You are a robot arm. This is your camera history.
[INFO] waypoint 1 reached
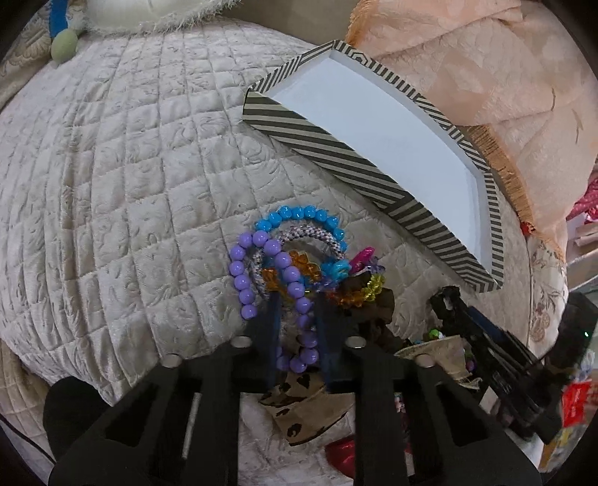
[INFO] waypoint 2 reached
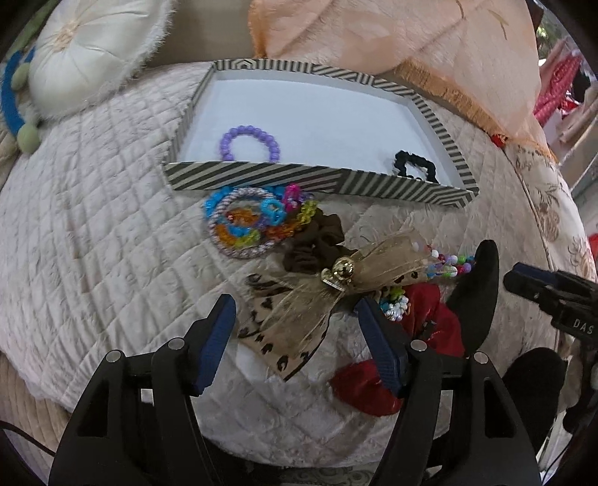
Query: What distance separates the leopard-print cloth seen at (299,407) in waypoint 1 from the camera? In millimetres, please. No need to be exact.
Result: ~111 millimetres
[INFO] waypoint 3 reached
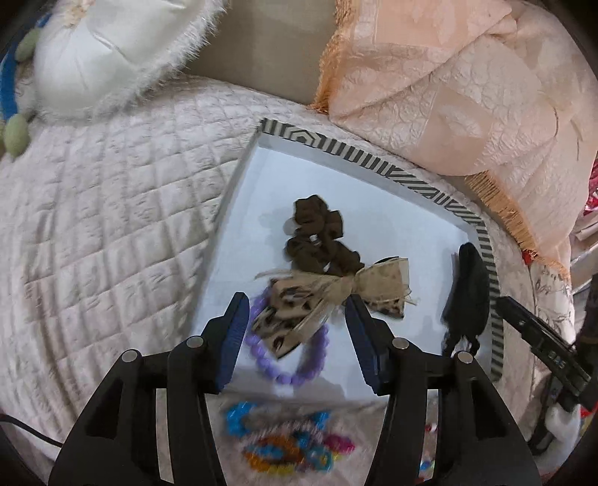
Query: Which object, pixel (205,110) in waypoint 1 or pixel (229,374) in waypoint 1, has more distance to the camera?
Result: pixel (205,110) in waypoint 1
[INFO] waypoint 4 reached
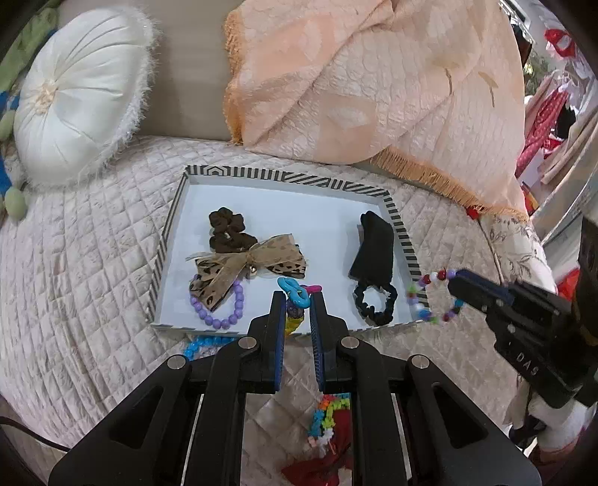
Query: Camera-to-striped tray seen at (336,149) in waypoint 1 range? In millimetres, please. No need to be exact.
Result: ~157 millimetres
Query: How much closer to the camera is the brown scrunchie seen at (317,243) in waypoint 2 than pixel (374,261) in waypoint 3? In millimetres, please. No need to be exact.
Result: 50 millimetres
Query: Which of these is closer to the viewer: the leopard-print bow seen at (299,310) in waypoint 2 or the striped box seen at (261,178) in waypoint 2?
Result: the leopard-print bow
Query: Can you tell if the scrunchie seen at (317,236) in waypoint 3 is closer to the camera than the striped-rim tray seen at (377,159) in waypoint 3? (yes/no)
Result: yes
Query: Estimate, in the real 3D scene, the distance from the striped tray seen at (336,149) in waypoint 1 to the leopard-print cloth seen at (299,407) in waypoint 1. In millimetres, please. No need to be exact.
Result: ~173 millimetres
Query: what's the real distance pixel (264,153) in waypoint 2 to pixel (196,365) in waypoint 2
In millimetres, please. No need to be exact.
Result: ~194 millimetres
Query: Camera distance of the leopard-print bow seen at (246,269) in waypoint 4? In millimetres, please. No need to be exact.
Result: ~252 millimetres
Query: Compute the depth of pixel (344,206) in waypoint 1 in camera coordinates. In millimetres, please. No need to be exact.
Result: ~180 millimetres
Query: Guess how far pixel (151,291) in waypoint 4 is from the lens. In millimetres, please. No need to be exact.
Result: ~193 millimetres
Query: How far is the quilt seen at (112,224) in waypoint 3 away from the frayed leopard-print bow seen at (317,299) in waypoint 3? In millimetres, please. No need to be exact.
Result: ~178 millimetres
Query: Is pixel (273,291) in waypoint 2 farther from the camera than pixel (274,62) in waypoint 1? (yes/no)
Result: no
